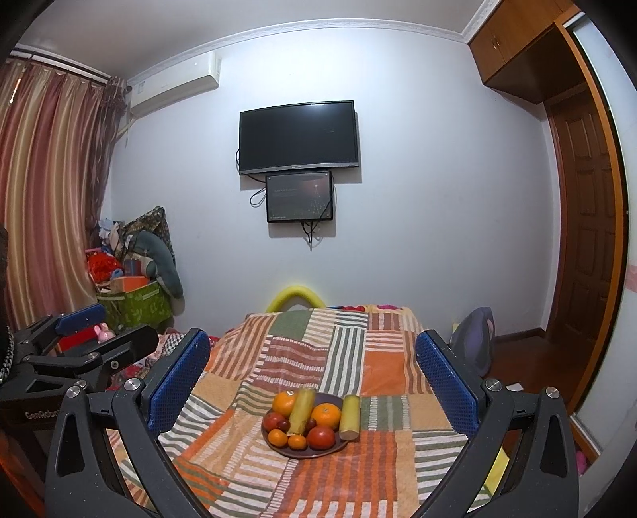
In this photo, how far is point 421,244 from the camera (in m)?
1.422

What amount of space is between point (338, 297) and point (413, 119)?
4.141ft

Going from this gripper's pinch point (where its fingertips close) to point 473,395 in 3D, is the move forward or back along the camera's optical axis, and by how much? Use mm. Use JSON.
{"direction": "back", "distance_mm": 61}

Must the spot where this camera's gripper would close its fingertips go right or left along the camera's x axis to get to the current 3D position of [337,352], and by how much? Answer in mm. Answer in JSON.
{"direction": "right", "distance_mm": 75}

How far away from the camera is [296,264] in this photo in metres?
1.533

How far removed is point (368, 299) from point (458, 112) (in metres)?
1.445

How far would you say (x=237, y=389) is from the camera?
0.561 meters

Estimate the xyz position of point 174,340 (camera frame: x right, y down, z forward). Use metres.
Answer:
(-0.620, 0.348, 0.961)

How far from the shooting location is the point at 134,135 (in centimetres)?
148.6

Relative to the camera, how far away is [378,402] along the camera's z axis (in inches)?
18.69

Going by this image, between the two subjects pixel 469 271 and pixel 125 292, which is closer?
pixel 125 292

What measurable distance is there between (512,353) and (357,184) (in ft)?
5.627

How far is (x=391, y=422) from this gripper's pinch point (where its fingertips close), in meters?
0.428

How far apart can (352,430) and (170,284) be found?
1.585 meters

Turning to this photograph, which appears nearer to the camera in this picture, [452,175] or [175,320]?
[452,175]

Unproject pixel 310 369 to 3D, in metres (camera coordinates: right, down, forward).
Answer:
(-0.001, 0.288, 0.631)

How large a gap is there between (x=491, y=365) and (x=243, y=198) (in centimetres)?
204.7

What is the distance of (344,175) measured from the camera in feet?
4.603

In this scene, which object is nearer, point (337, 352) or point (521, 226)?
point (337, 352)

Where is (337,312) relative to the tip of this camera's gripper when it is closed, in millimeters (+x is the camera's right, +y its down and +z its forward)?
(93, 135, 727)

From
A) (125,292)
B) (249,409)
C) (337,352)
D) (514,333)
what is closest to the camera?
(249,409)

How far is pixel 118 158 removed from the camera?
60.38 inches

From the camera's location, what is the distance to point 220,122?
141.3 cm

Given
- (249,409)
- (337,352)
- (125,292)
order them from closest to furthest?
1. (249,409)
2. (337,352)
3. (125,292)

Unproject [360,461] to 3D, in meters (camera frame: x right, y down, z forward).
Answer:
(0.084, 0.333, 0.310)

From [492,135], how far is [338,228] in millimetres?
1344

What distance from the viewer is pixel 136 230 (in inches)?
56.06
